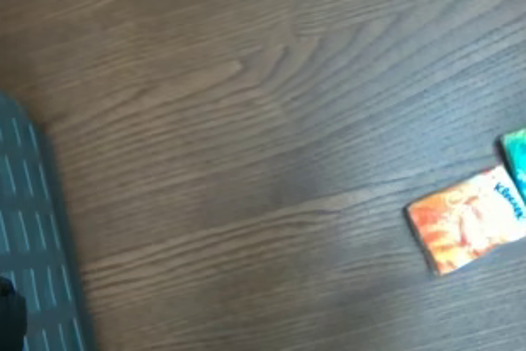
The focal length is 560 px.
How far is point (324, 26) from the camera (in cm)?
44.0
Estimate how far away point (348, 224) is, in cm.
41.1
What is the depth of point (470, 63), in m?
0.42
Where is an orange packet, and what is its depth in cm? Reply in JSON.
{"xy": [472, 217], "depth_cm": 37.5}
